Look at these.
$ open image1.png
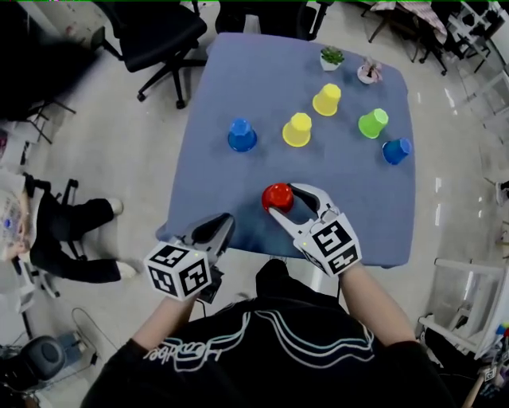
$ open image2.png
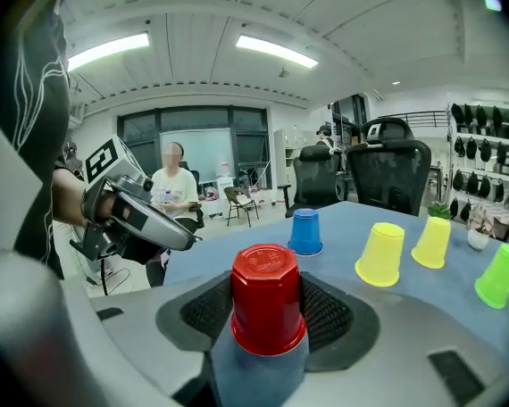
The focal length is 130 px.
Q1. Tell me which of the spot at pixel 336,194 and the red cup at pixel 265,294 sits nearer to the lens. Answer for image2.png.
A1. the red cup at pixel 265,294

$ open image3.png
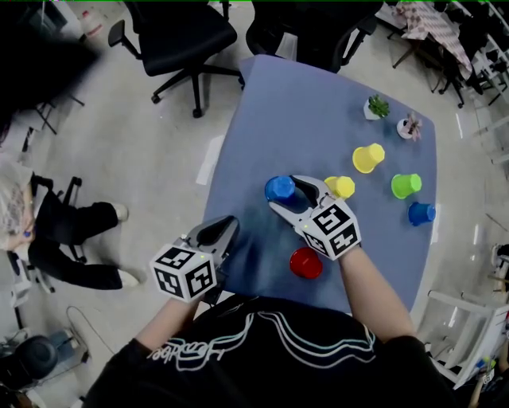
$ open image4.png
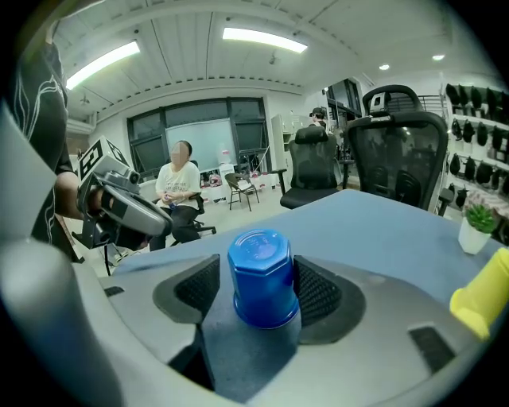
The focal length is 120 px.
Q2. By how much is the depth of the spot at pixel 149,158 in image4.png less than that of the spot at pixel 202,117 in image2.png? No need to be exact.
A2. 53cm

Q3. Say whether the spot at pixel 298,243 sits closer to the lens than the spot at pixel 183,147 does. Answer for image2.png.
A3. yes

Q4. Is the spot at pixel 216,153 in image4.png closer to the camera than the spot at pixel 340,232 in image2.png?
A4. no

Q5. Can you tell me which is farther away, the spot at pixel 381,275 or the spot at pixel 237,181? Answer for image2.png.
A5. the spot at pixel 237,181

